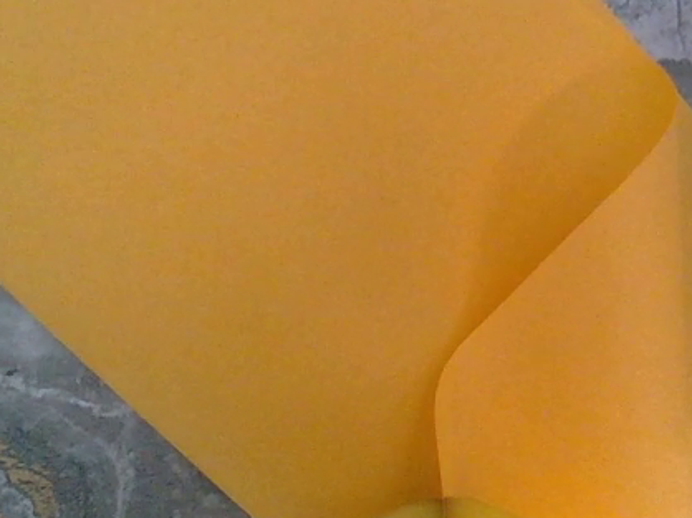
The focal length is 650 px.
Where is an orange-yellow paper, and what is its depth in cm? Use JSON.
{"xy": [264, 141], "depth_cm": 9.4}
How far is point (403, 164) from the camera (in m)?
0.10
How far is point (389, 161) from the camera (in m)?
0.10
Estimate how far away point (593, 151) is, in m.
0.11
